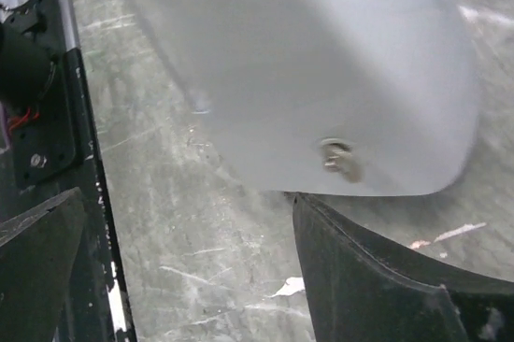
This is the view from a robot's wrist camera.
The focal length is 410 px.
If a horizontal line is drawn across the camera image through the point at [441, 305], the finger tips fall above it.
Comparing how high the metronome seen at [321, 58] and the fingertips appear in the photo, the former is higher.
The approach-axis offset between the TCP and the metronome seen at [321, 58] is 0.029 m.
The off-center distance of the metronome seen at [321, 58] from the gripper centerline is 0.046 m to the right.
